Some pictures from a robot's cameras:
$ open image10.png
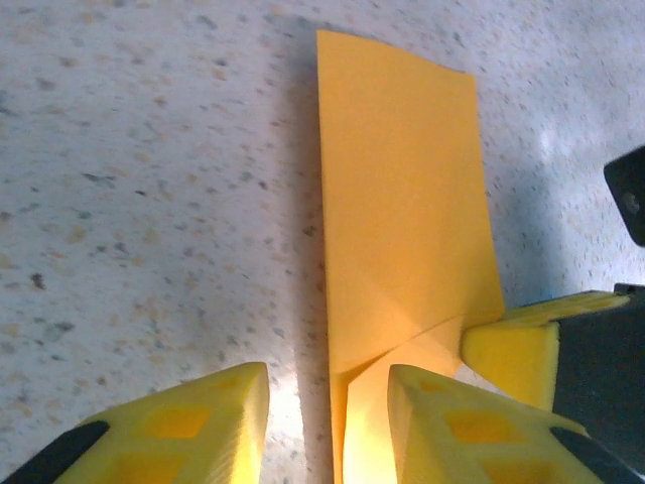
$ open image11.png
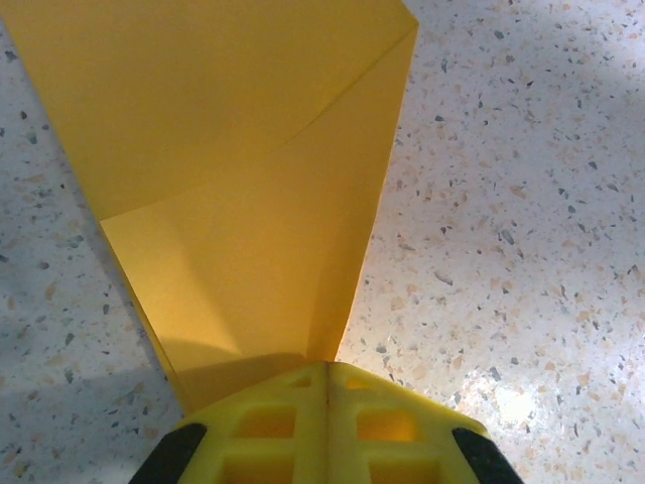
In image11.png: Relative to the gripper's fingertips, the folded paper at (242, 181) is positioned 2.4 cm to the left, 3.8 cm up and 3.7 cm forward.
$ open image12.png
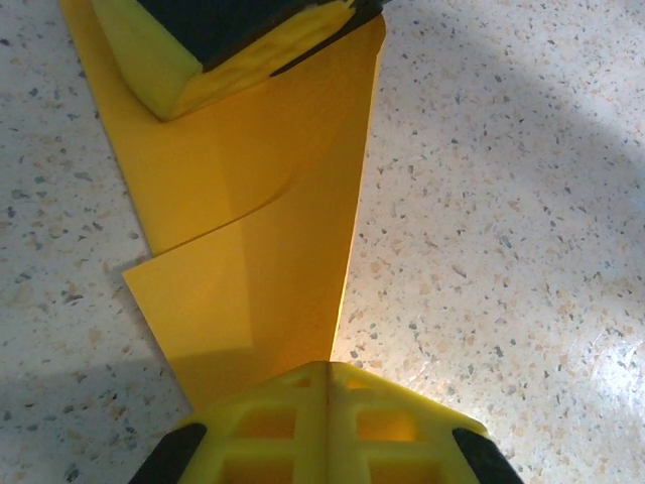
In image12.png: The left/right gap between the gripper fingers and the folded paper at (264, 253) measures 1.9 cm to the left.
